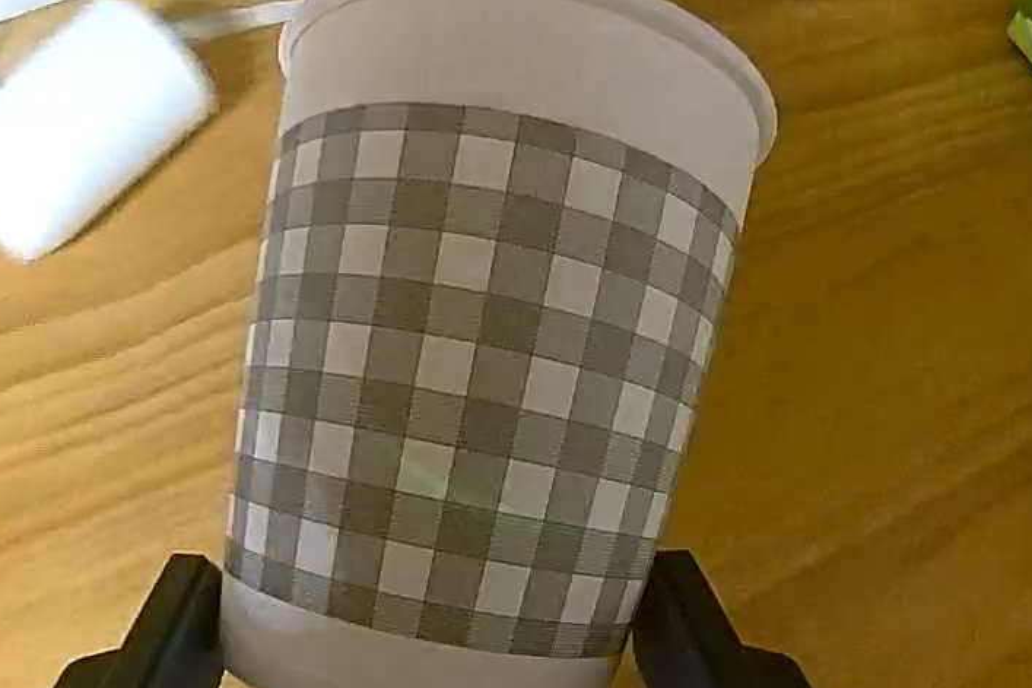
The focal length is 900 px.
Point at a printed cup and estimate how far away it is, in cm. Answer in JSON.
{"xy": [513, 155], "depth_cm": 9.3}
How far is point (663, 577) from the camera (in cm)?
10.8
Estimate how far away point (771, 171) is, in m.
0.325
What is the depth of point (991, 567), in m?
0.258
